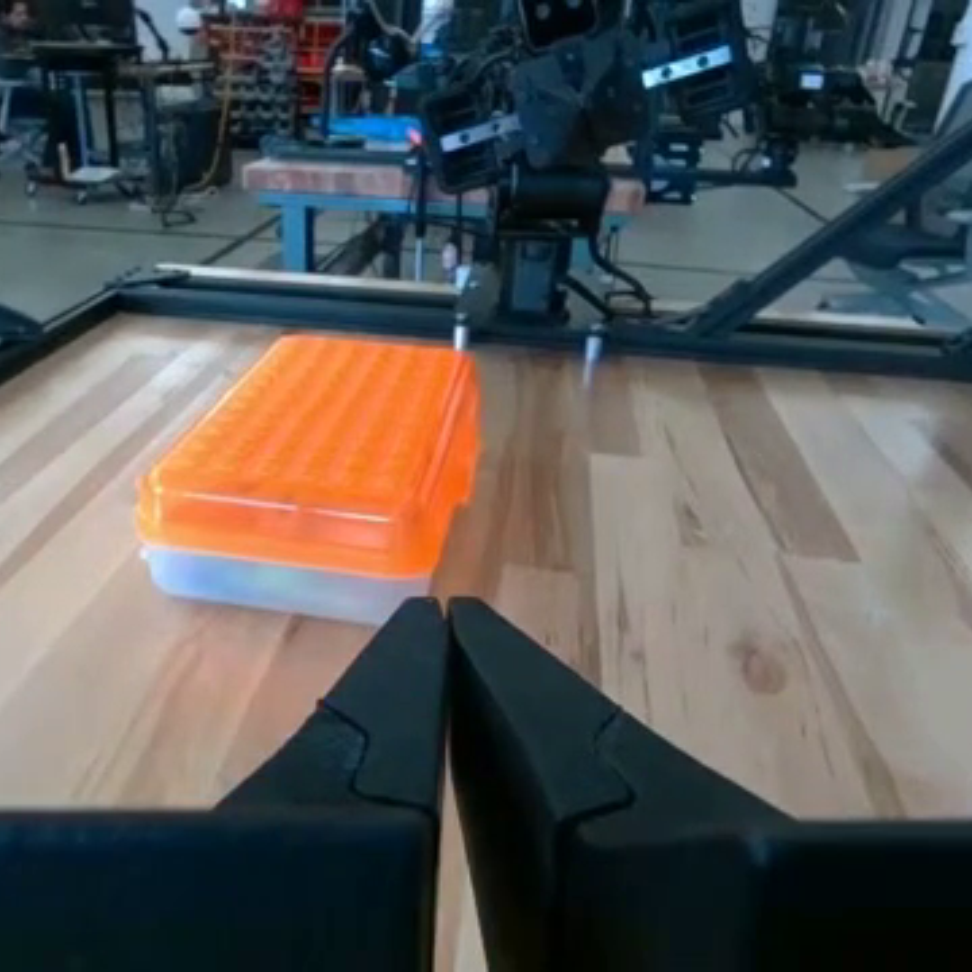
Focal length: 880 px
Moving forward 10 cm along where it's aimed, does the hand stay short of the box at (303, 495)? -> yes
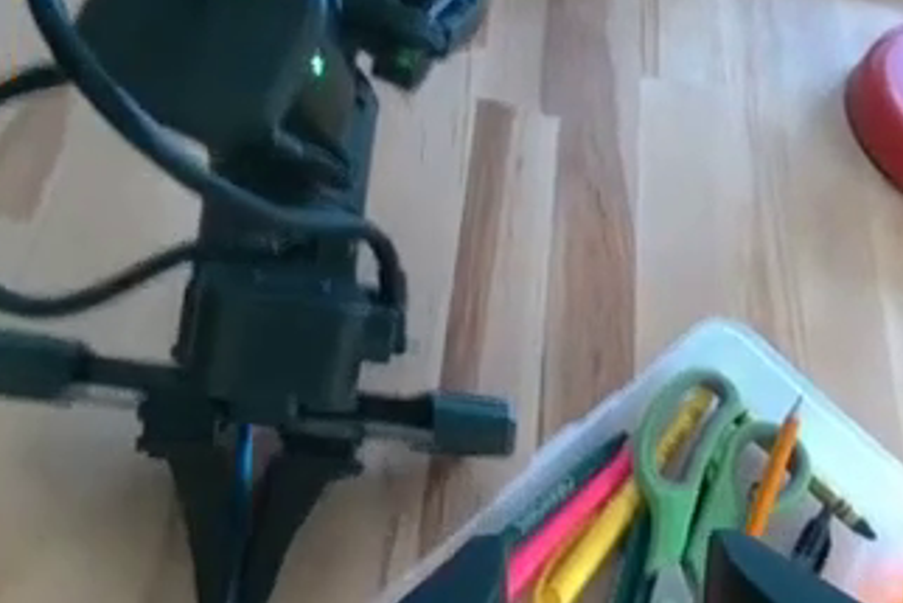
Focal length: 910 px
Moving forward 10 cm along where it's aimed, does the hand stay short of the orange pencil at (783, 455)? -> yes
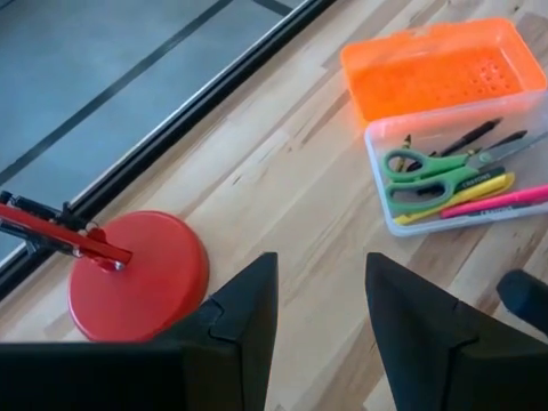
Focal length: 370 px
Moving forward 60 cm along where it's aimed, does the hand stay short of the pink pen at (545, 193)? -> no
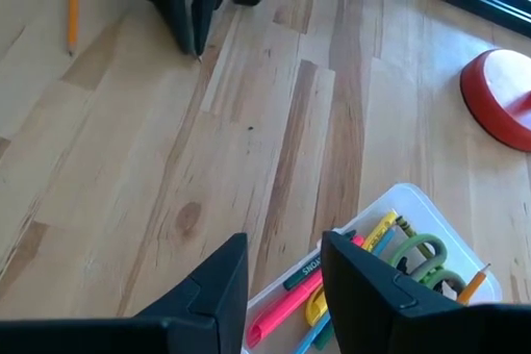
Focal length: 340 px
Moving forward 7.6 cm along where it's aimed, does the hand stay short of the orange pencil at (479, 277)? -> yes
